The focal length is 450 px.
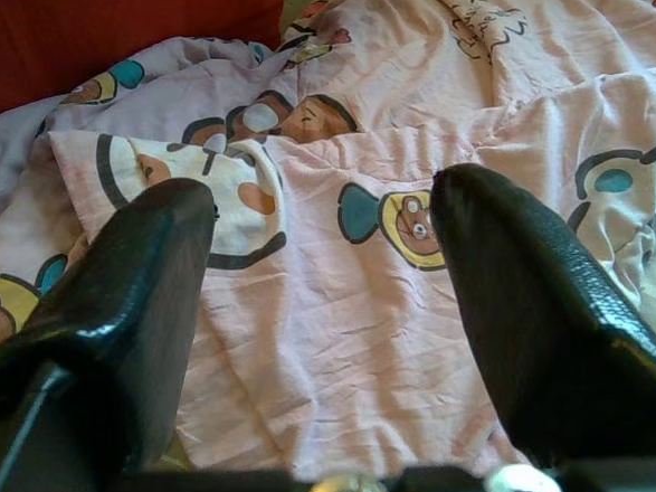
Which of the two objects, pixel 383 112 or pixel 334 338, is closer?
pixel 334 338

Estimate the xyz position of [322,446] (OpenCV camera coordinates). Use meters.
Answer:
(-0.004, 0.132, 0.294)

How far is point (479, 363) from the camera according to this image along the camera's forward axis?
86 mm

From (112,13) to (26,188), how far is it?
8.82 inches

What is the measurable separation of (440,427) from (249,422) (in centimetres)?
12.8

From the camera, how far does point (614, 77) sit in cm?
42.1

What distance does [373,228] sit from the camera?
14.47 inches

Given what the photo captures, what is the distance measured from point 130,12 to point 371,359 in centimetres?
42.3

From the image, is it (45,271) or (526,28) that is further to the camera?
(526,28)

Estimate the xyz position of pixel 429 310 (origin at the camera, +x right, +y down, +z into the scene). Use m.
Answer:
(0.077, 0.049, 0.342)

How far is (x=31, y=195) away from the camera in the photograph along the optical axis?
0.320 meters

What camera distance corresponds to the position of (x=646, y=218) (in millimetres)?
368

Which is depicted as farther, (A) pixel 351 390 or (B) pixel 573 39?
(B) pixel 573 39

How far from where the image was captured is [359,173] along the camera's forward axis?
15.77 inches

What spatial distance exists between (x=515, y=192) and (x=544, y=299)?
2.3 centimetres

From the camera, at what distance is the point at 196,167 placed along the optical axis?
0.331 m

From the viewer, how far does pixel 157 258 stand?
0.210 ft

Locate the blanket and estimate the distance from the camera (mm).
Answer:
[332, 317], 333 mm
